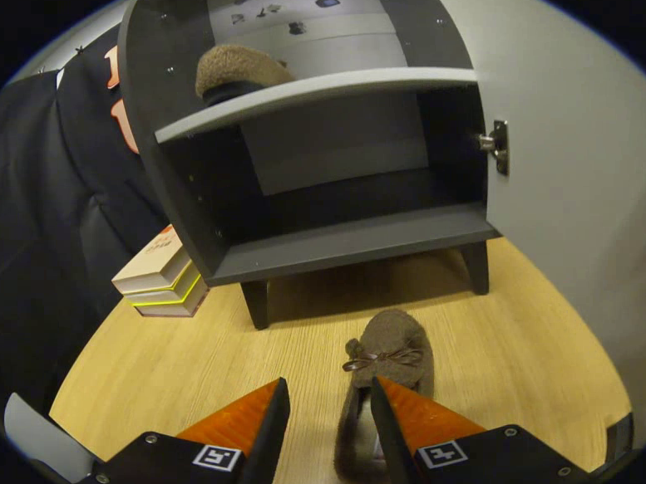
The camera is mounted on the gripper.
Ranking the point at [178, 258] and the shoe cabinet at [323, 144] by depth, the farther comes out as the shoe cabinet at [323, 144].
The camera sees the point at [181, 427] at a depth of 217 millimeters.
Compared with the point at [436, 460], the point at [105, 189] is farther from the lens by 630 millimeters.
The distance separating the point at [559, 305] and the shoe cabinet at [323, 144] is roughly 484 millimeters.
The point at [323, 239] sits 324 millimeters from the camera.
